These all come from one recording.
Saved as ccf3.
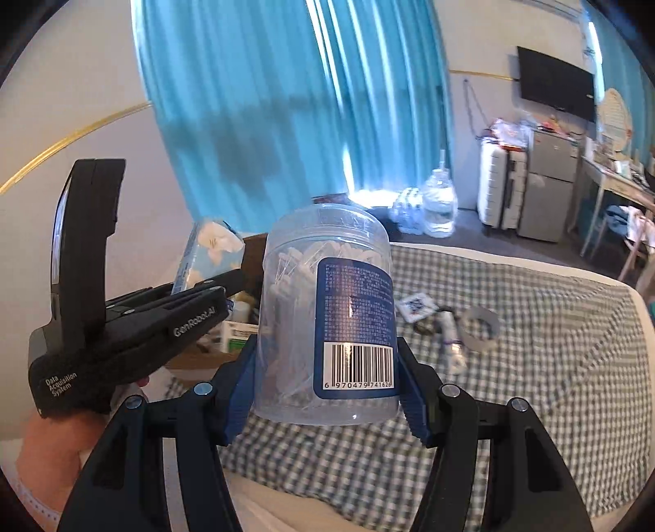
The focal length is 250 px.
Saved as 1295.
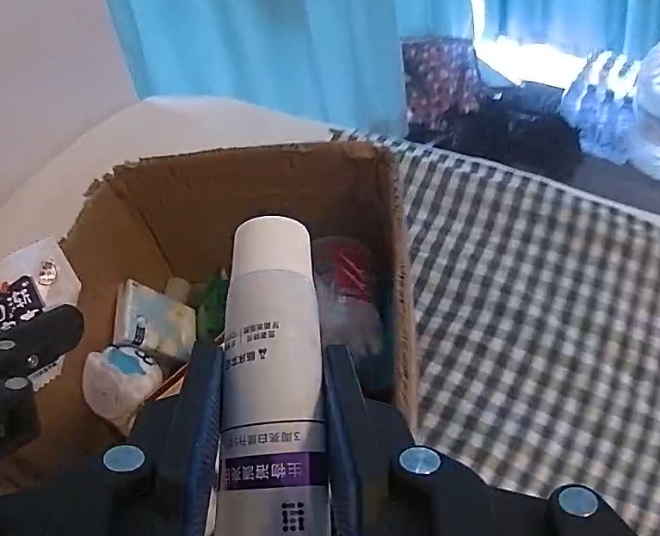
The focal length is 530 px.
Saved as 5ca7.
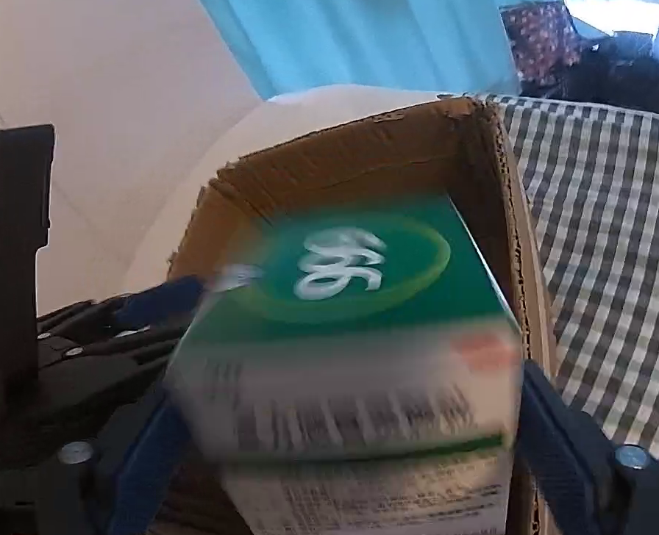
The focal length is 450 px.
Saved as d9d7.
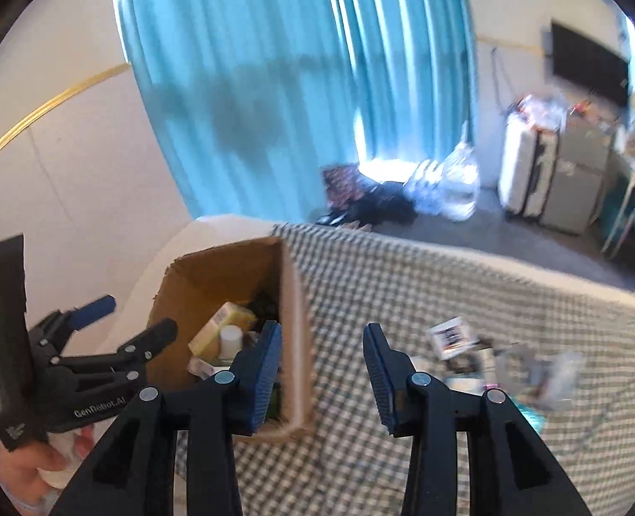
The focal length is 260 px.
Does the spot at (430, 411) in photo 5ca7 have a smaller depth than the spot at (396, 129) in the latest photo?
Yes

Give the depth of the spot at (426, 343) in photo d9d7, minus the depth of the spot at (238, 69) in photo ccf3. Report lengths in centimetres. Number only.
-45.6

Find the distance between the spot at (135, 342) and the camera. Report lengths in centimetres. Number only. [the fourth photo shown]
12.8

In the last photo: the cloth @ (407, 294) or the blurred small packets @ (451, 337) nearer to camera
blurred small packets

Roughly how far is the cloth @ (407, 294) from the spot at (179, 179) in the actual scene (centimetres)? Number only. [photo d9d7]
77.1

